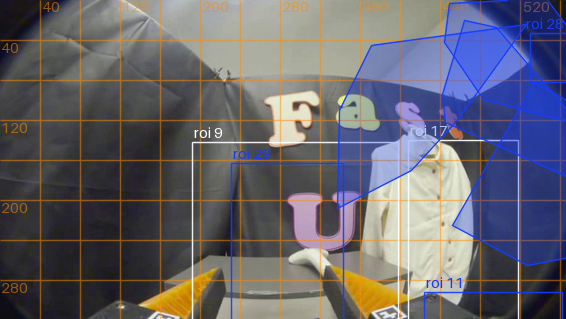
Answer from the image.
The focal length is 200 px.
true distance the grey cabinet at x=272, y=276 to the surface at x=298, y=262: 11 cm
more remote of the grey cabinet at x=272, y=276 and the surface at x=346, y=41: The surface at x=346, y=41
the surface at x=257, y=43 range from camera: 181 cm
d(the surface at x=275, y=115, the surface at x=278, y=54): 153 cm
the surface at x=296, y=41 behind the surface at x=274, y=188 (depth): 99 cm
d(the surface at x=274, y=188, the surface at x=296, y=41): 190 cm
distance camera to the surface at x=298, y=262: 47 cm
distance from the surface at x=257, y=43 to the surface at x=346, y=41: 96 cm
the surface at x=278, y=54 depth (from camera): 200 cm
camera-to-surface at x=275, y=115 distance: 94 cm
